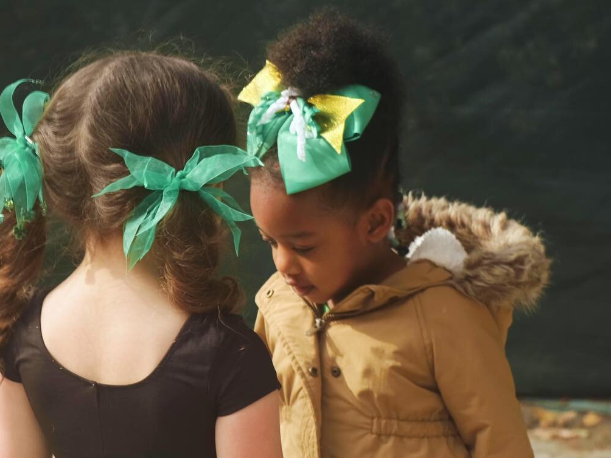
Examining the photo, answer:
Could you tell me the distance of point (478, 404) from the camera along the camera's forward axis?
1985 mm

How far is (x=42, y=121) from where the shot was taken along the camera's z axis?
1.76 m

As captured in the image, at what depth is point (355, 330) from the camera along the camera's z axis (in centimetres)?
215

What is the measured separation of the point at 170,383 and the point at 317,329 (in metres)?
0.68

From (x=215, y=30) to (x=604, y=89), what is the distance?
155 cm

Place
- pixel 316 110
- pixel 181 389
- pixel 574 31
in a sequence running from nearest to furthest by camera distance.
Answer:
1. pixel 181 389
2. pixel 316 110
3. pixel 574 31

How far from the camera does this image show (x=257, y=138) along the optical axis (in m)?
2.04

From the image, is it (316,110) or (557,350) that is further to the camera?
(557,350)

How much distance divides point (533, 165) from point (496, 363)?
1728mm

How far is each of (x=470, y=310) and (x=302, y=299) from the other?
44 centimetres

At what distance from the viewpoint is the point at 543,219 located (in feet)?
11.9

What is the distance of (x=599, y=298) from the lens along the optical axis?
3.65 metres

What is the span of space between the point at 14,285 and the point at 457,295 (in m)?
0.96

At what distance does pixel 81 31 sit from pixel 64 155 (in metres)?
2.44

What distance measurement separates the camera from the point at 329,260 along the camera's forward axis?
6.86 ft

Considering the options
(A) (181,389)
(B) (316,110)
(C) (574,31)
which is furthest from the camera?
(C) (574,31)

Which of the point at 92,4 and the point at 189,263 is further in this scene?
the point at 92,4

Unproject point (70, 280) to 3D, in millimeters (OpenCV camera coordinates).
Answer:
(-442, 97, 1726)

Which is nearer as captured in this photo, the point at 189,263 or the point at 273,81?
the point at 189,263

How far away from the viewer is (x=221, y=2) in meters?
3.79

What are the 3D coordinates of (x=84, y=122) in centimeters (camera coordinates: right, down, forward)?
(-39, -19, 164)

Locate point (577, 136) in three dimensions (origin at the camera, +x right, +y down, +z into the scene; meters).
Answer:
(1.03, -0.35, 3.53)

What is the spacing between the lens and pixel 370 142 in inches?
80.1
